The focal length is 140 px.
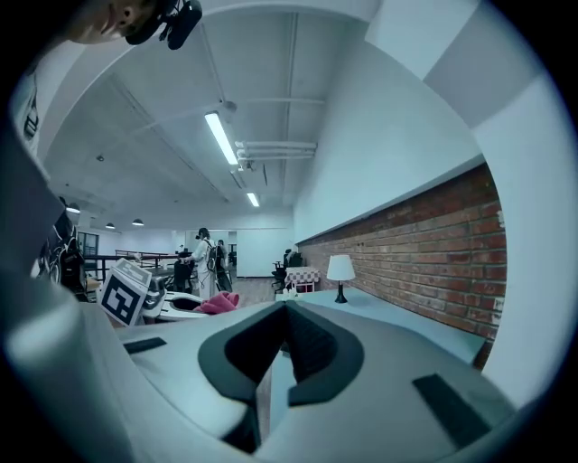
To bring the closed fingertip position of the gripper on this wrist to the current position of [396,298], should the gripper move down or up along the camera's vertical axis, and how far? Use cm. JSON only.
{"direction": "down", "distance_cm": 39.1}

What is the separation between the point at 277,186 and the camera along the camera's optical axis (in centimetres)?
402.7

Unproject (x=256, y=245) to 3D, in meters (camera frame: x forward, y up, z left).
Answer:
(5.093, -0.548, 1.252)

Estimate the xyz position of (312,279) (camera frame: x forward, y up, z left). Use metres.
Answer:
(2.330, -0.871, -0.432)

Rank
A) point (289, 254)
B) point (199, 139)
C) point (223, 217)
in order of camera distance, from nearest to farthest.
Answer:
point (199, 139) < point (289, 254) < point (223, 217)

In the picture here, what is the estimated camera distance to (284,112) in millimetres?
1643

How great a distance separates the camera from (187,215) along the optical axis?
4.723m

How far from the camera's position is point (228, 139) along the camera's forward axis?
1746mm

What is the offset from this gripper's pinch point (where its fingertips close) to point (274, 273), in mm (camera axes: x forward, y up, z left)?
(3939, -1247, 442)

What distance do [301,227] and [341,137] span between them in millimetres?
2590

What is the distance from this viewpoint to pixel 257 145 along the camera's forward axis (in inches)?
70.86

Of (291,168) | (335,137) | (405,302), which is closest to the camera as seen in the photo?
(405,302)

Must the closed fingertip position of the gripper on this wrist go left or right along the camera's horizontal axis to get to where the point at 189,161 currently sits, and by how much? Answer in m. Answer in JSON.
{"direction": "left", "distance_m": 2.366}

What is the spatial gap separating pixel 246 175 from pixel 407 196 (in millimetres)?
2832

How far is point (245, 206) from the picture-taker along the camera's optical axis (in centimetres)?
523.3

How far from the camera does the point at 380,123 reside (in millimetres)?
601

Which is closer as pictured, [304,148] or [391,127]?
[391,127]

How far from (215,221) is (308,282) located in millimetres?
4375

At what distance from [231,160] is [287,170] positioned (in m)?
1.308

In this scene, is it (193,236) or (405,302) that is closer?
(405,302)

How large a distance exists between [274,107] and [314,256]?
109.42 inches

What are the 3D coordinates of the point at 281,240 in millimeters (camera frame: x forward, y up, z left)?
(5200, -378, 287)

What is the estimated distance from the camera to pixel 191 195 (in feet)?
14.464

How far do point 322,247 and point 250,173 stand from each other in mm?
2043

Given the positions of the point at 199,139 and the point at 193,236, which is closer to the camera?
the point at 199,139

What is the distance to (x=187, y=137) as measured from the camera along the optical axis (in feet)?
6.358

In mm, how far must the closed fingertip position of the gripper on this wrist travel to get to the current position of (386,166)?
888
